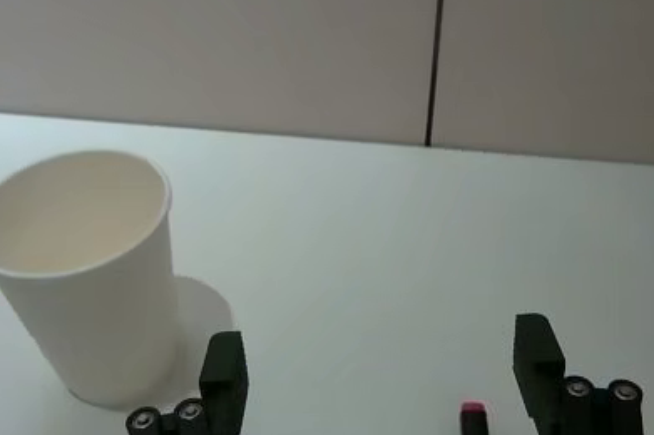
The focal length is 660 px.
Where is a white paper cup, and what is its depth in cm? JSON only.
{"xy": [72, 236], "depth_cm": 34.0}
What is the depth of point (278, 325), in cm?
40.1
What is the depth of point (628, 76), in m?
0.458
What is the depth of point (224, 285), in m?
0.423
